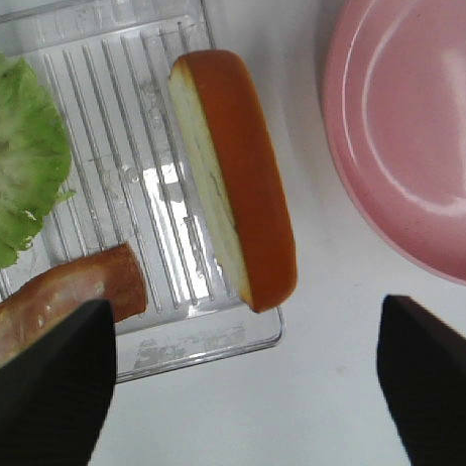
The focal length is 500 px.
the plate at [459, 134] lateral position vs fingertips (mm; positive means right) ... +126
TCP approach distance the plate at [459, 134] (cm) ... 18.0
